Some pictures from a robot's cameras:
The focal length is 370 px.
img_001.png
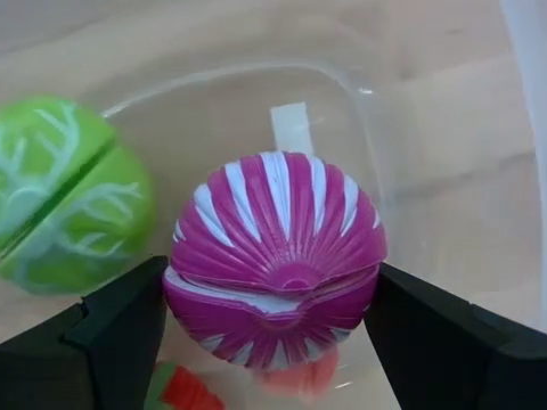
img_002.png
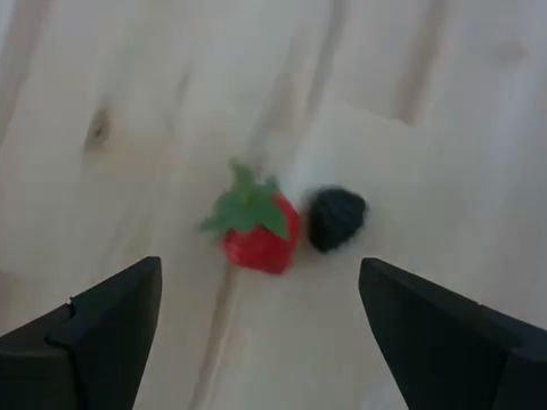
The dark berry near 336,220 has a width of 2.3cm.
